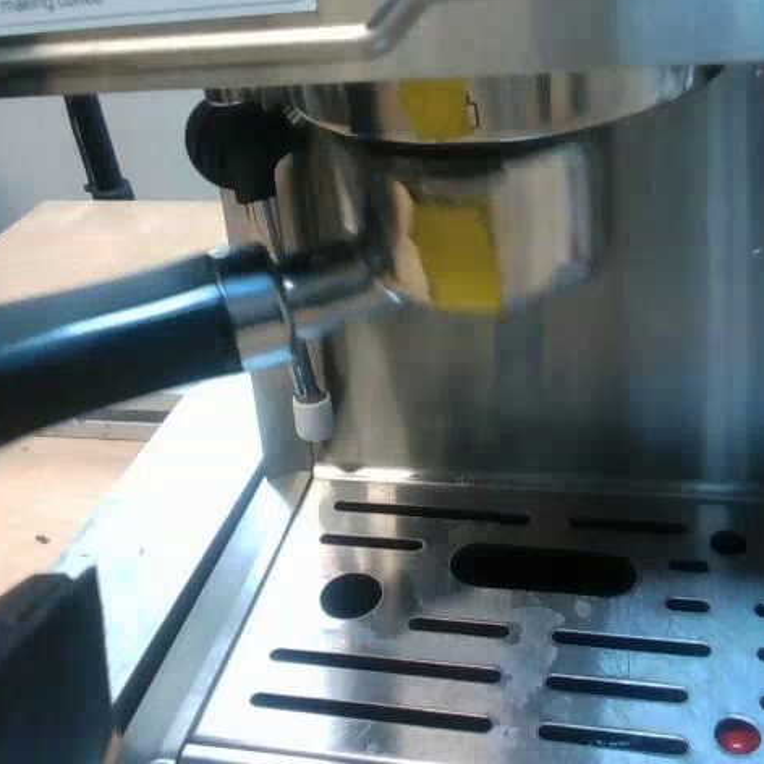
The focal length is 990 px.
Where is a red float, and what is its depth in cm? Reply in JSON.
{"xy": [738, 735], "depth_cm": 24.5}
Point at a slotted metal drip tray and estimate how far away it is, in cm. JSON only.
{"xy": [439, 633], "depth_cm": 28.1}
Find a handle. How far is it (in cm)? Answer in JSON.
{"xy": [99, 350], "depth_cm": 19.4}
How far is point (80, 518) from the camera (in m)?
0.434
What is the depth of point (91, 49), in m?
0.162
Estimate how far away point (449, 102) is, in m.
0.173
